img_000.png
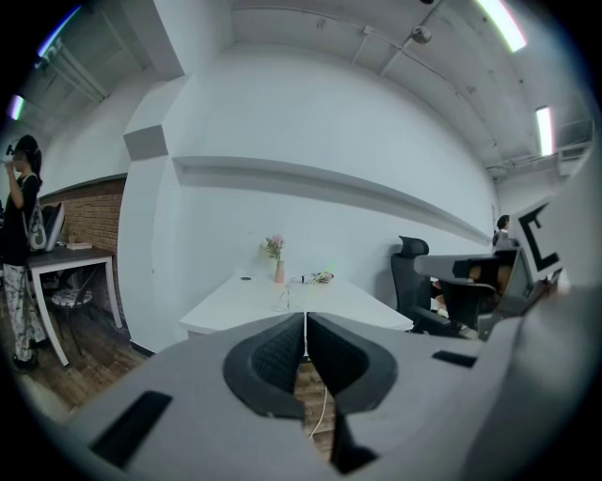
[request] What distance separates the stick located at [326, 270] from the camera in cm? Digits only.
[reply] 100.1
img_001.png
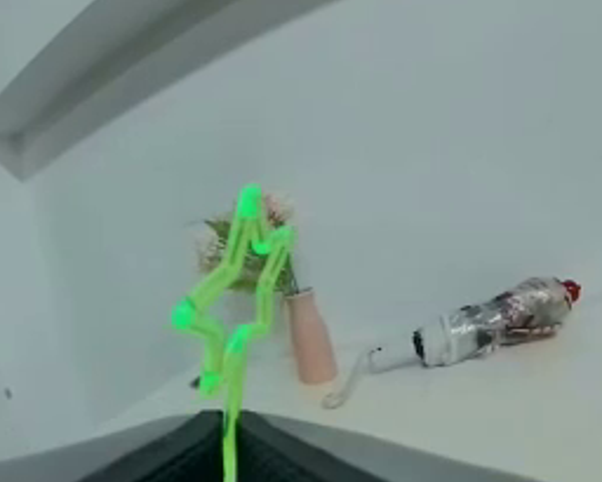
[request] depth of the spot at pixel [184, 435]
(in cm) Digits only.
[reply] 8.9
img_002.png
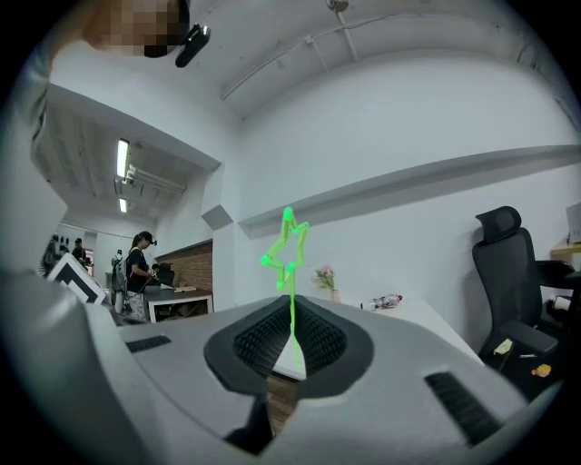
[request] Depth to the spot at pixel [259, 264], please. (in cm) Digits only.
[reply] 120.9
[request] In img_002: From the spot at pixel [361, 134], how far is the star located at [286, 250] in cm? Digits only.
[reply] 100.9
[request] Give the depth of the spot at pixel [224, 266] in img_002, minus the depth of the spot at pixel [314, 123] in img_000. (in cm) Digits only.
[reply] 36.8
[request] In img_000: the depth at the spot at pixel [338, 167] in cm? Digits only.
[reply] 84.4
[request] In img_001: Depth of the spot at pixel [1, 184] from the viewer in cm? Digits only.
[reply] 77.8
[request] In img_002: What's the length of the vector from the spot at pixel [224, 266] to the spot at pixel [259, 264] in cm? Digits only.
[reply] 33.1
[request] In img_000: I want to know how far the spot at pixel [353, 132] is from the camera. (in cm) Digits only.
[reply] 86.6
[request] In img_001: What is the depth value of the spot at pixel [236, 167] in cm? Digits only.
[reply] 62.4
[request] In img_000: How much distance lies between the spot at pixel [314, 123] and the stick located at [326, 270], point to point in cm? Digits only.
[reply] 104.9
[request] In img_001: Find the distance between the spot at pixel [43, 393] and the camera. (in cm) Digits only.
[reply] 76.0
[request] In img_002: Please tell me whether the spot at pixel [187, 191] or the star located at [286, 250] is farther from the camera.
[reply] spot at pixel [187, 191]
